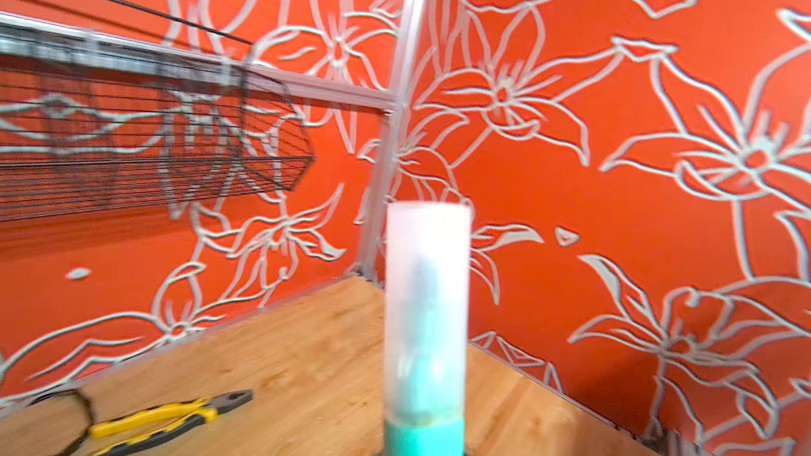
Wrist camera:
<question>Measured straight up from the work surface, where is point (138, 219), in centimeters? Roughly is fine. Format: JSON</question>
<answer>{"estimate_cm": 19}</answer>
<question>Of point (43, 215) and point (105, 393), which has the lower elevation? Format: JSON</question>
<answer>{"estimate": "point (105, 393)"}</answer>
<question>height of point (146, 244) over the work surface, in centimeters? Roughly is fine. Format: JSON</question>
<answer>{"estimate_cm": 15}</answer>
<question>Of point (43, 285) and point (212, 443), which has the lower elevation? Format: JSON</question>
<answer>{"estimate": "point (212, 443)"}</answer>
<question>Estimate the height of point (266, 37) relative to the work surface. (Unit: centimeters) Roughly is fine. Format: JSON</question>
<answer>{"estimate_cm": 44}</answer>
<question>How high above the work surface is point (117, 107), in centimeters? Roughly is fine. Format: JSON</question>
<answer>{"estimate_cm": 33}</answer>
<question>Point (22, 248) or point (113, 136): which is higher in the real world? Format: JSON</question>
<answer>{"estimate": "point (113, 136)"}</answer>
